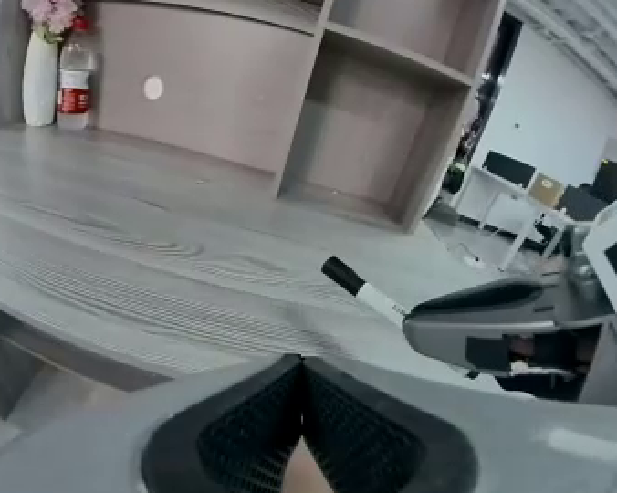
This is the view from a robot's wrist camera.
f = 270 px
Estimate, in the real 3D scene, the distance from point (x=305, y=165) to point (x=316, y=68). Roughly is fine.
0.19 m.
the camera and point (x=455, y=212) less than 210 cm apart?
No.
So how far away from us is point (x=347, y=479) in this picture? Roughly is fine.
0.08 m.
